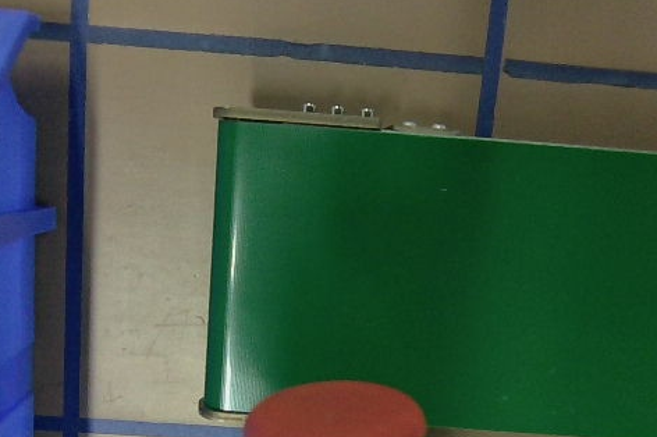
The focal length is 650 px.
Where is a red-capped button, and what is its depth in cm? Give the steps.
Pixel: (327, 430)
Edge pixels: (245, 431), (425, 431)
Apparent size = 425 - 245 = 180 px
True size ≈ 4.2 cm
Distance from the camera = focal length × true size / apparent size = 650 × 4.2 / 180 = 15.2 cm
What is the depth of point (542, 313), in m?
0.331
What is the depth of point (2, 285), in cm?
34.7
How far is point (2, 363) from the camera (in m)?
0.355
